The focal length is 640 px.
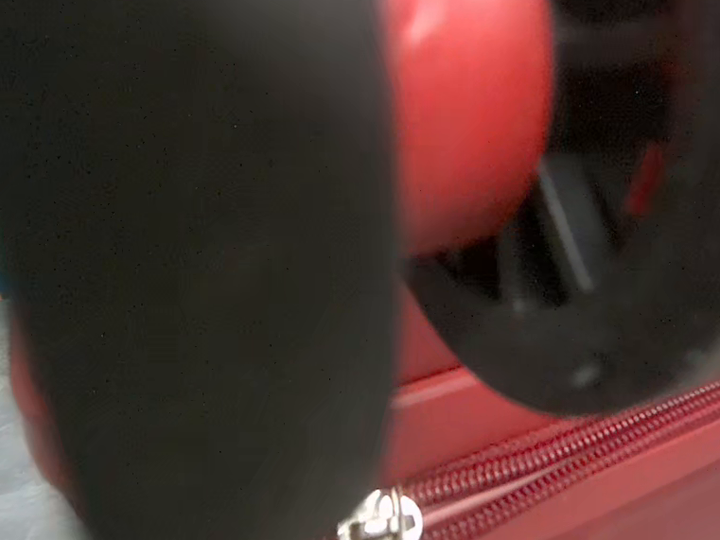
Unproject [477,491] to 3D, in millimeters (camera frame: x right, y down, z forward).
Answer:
(25, 44, 128)

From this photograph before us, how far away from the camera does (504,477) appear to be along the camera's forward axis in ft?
0.429

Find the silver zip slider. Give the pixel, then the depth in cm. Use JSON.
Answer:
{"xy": [376, 532], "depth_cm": 11.2}

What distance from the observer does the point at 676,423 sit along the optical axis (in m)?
0.147

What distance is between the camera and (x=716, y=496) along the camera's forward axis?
0.176m

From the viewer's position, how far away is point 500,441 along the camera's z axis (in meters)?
0.132

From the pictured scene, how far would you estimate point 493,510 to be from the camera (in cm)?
12.9

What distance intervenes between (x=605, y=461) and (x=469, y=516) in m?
0.038

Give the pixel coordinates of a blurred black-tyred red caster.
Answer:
(180, 152)

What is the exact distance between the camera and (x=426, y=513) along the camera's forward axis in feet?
0.401

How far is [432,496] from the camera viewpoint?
124 mm

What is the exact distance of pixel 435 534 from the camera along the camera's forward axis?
123 millimetres

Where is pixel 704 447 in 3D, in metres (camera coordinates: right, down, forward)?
(0.090, 0.043, 0.152)

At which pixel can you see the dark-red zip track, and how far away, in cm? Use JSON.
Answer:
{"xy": [672, 426], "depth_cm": 14.6}
